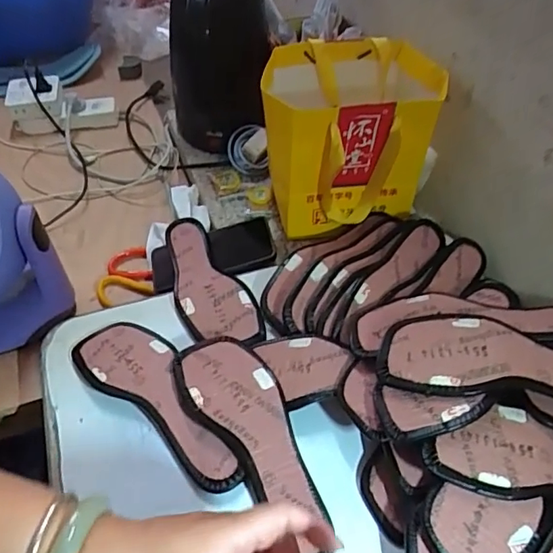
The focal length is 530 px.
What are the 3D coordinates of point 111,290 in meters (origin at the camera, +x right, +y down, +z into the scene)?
(-0.217, 0.018, 0.693)

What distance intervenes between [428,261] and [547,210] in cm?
13.7

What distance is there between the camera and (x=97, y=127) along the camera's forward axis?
0.917 metres

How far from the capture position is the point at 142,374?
52.8 cm

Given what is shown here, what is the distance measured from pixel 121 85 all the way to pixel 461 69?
0.658 meters

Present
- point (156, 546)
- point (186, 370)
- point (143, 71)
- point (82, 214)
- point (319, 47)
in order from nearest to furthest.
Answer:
point (156, 546), point (186, 370), point (319, 47), point (82, 214), point (143, 71)

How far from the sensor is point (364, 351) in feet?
1.625

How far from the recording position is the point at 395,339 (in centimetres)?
47.9

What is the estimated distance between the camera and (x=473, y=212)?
2.185ft

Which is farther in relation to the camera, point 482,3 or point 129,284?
point 129,284

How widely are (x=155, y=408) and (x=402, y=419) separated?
23.4 cm

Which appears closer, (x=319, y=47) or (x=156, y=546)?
(x=156, y=546)

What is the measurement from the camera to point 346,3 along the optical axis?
2.641ft

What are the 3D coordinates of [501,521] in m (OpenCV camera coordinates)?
(0.175, 0.190, 0.409)

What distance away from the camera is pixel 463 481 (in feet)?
1.372

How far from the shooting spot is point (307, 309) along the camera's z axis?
1.859 ft

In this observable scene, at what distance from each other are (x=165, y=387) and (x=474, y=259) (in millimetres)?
391

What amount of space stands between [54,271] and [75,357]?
11.4 centimetres

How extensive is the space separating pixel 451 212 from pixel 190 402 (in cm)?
42.7

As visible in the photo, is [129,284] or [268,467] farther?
[129,284]

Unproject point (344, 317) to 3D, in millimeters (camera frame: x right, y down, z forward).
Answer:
(71, 42, 548)

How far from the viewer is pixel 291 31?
775mm

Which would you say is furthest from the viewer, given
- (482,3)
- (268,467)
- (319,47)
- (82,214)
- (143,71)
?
(143,71)
